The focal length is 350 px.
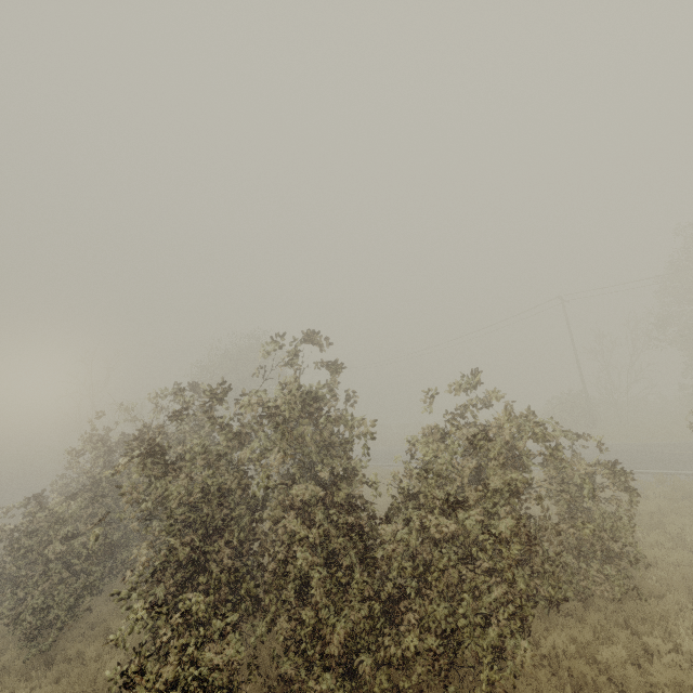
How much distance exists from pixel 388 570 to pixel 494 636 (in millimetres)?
2197

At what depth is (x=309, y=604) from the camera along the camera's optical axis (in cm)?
677

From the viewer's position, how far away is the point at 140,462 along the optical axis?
7320mm

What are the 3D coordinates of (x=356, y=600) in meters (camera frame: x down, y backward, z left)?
(4.67, -6.38, -0.19)

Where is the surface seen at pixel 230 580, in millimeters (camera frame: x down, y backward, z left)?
(4752, -7023, 2359)

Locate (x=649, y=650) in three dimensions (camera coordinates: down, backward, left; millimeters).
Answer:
(6088, -6945, -6066)

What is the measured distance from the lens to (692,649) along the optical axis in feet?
20.9

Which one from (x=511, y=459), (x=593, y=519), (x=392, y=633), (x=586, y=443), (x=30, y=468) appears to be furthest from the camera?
(x=30, y=468)

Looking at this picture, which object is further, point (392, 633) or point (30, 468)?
point (30, 468)

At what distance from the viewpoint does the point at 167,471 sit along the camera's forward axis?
7.89 metres

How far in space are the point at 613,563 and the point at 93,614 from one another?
15134 millimetres

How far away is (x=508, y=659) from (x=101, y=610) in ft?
43.9

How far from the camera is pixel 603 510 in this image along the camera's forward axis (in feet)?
27.5

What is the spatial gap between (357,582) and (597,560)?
600 centimetres

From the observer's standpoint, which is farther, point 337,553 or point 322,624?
point 337,553

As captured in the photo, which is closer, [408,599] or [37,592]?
[408,599]

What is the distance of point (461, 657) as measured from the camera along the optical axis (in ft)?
19.9

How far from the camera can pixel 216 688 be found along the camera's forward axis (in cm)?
509

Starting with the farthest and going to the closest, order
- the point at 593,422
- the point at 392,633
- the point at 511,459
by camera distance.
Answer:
1. the point at 593,422
2. the point at 511,459
3. the point at 392,633

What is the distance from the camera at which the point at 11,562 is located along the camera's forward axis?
479 inches

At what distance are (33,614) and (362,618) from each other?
32.1ft

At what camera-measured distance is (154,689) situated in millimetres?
4289

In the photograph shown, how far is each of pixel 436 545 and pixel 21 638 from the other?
500 inches
